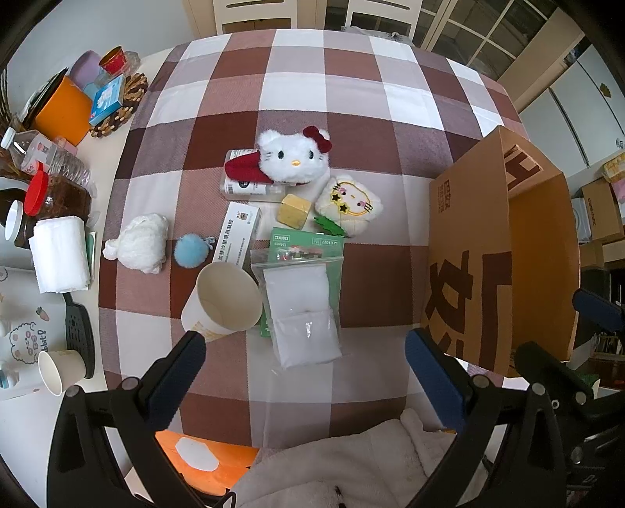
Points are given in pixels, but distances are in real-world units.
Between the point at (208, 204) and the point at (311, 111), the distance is 8.3 inches.
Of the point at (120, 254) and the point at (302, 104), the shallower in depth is the point at (120, 254).
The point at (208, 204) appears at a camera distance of 11.8 inches.
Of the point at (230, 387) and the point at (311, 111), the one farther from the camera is the point at (311, 111).
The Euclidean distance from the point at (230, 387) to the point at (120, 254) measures 8.7 inches.
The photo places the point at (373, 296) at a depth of 11.6 inches.
